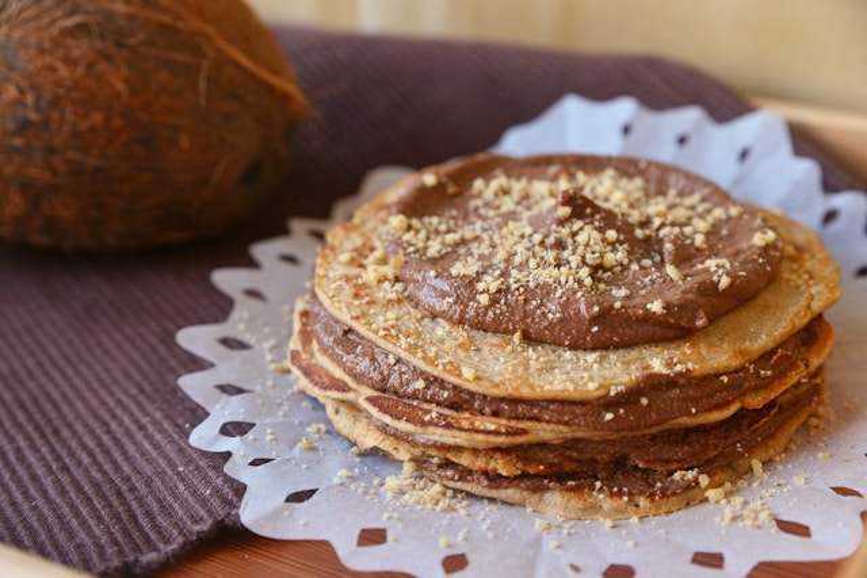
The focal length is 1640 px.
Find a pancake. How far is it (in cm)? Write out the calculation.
Position in the image: (569, 333)
Endpoints: (293, 321), (829, 341)
Span in the image = sqrt((829 - 293)^2 + (341 - 321)^2) = 536 px
Physical span ≈ 13.8 cm
Distance from the camera = focal length * physical span / span in the image = 1640 * 13.8 / 536 = 42.2 cm
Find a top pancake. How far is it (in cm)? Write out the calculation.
Position in the image: (557, 366)
Endpoints: (321, 301), (829, 305)
Span in the image = sqrt((829 - 321)^2 + (305 - 301)^2) = 508 px
Physical span ≈ 13.1 cm
Distance from the camera = focal length * physical span / span in the image = 1640 * 13.1 / 508 = 42.3 cm
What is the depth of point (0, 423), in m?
0.462
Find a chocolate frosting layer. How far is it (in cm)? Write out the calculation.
Position in the image: (585, 414)
Endpoints: (305, 366), (809, 370)
Span in the image = sqrt((809 - 305)^2 + (370 - 366)^2) = 504 px
Physical span ≈ 12.6 cm
Distance from the camera = focal length * physical span / span in the image = 1640 * 12.6 / 504 = 41.0 cm
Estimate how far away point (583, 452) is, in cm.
40.8
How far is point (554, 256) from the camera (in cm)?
43.4
